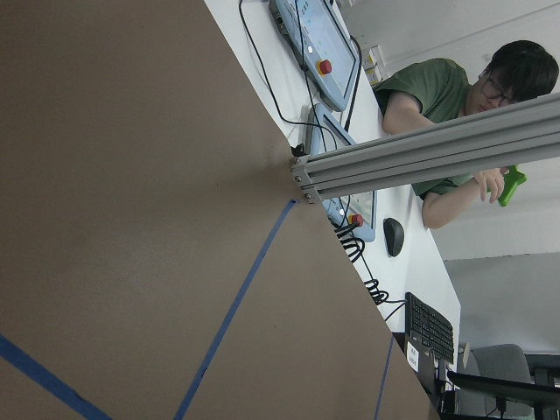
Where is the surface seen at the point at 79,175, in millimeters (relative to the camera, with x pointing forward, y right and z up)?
(327, -162, 30)

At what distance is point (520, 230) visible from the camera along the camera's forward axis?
2.221 metres

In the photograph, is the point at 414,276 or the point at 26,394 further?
the point at 414,276

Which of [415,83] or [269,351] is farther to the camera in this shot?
[415,83]

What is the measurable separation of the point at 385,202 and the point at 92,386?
0.970m

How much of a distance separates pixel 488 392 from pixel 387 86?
908 millimetres

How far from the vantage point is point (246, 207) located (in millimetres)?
490

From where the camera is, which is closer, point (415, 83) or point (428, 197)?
point (415, 83)

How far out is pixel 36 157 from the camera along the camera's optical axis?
0.302m

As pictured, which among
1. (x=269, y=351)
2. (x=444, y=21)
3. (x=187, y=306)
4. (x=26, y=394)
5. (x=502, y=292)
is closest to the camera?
(x=26, y=394)

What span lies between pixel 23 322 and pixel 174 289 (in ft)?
0.435

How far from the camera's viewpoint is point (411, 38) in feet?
7.370

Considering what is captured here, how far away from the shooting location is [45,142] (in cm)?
30.9

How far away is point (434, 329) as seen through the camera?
129.6 centimetres

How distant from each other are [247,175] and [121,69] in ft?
0.609

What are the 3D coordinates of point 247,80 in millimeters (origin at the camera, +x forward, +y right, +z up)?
(529, -43, 171)

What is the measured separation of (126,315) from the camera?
13.47 inches

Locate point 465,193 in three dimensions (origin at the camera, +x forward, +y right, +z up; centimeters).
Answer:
(136.7, 62.0, 6.2)

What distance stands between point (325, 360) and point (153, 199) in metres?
0.355

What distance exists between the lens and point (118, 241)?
34.6cm

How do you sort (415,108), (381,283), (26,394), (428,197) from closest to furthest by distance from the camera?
(26,394) → (381,283) → (415,108) → (428,197)

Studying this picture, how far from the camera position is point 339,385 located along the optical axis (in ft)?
2.000

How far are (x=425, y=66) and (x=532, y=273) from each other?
1.477m
